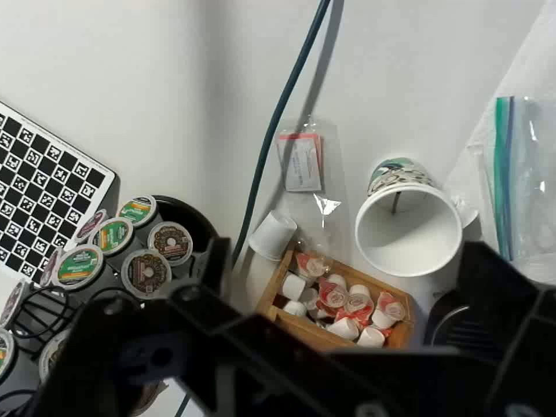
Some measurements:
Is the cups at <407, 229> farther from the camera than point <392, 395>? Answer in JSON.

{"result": true}

